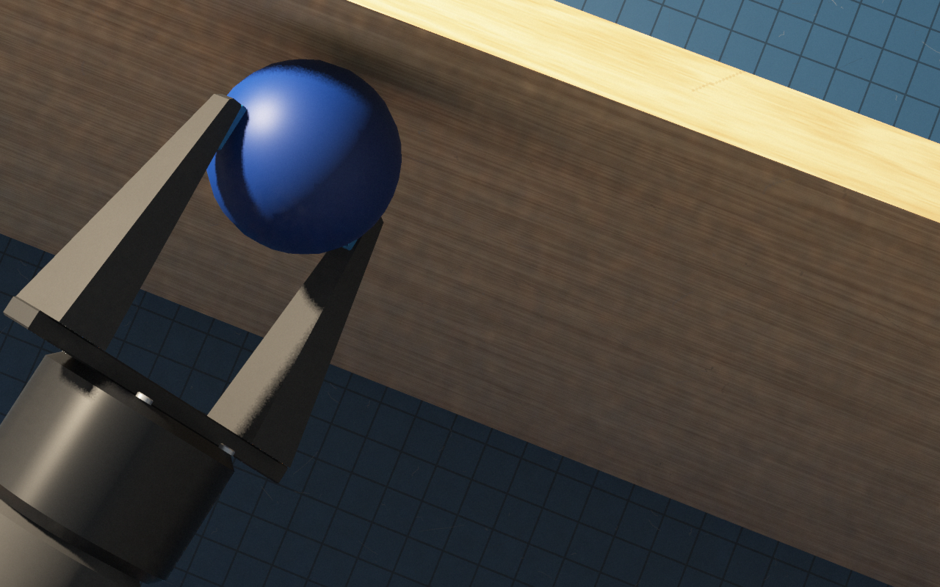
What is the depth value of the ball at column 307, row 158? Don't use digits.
Fifty-seven centimetres

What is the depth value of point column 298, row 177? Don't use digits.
Fifty-seven centimetres

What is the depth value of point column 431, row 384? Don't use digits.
One hundred twenty-seven centimetres

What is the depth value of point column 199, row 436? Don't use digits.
Fifty-seven centimetres

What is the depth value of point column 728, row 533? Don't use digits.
One hundred thirty-four centimetres

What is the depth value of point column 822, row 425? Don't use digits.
Eighty-eight centimetres

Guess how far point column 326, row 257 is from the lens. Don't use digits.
Sixty-two centimetres

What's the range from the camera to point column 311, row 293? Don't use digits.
Sixty-one centimetres

